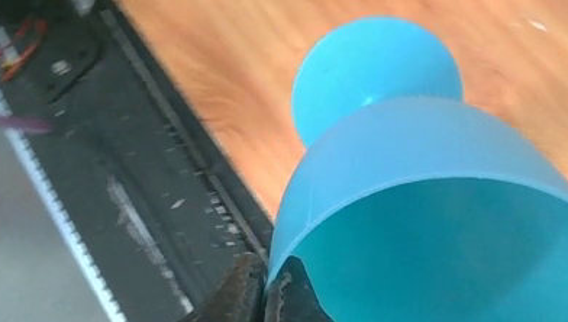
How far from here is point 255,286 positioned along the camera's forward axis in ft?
0.384

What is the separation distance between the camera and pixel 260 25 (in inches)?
17.88

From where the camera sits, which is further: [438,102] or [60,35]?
[60,35]

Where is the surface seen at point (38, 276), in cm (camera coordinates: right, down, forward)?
(-20.3, 9.6, 51.0)

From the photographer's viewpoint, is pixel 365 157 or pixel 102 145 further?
pixel 102 145

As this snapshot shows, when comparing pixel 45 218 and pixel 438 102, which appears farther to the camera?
pixel 45 218

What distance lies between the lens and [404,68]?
0.261 meters

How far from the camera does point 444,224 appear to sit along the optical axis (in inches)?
7.15

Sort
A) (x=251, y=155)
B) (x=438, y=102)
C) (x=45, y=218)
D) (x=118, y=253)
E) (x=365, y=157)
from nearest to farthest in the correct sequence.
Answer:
1. (x=365, y=157)
2. (x=438, y=102)
3. (x=251, y=155)
4. (x=118, y=253)
5. (x=45, y=218)

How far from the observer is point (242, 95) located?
454 millimetres

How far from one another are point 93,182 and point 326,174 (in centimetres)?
39.8

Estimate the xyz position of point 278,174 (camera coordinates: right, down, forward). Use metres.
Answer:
(-0.003, 0.010, 0.437)

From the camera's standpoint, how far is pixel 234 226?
0.449 metres

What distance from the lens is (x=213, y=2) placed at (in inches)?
18.53

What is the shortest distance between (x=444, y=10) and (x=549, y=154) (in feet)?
0.369

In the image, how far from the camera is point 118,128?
0.493m

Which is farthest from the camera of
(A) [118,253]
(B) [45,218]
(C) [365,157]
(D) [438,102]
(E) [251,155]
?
(B) [45,218]

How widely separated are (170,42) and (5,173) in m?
0.190

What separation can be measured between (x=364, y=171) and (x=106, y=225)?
0.399 meters

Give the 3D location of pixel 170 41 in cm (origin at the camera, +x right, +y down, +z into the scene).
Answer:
(-8.7, -9.1, 48.3)

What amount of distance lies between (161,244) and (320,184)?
35.8cm

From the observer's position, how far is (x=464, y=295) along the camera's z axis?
0.559 ft

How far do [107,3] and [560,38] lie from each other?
34.1 cm
